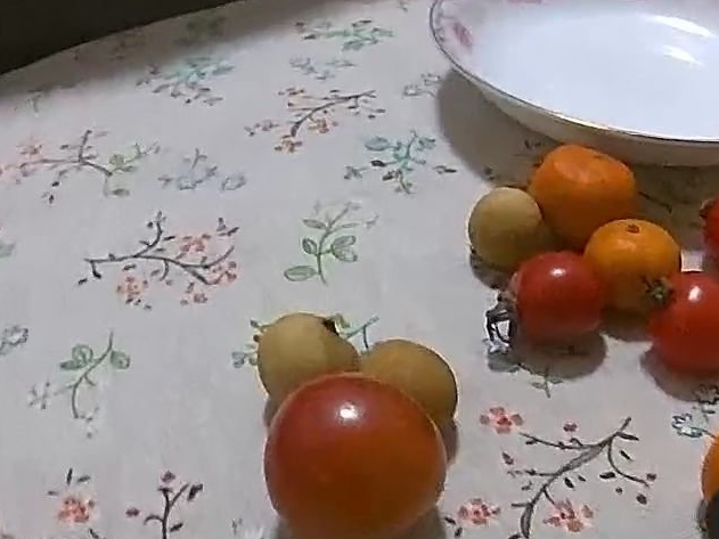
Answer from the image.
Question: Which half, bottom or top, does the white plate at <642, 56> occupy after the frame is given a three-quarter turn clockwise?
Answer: top

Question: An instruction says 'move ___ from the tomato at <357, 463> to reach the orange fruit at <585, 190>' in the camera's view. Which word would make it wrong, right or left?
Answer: left

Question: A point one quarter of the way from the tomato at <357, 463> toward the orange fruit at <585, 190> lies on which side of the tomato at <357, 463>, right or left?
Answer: right

